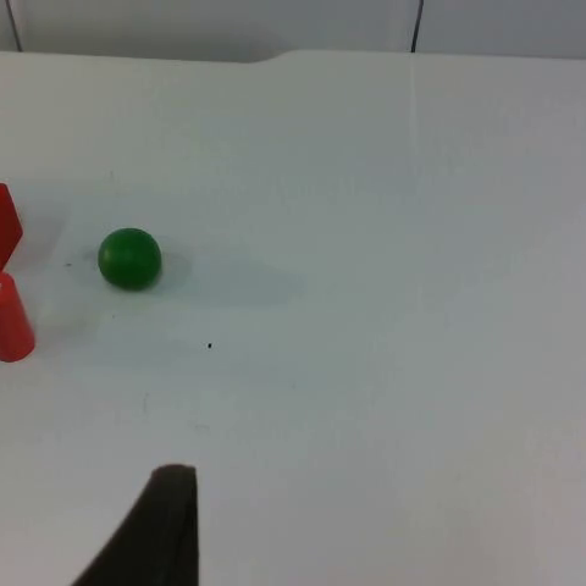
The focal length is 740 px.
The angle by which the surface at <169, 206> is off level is 0 deg.
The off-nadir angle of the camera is 43 deg.
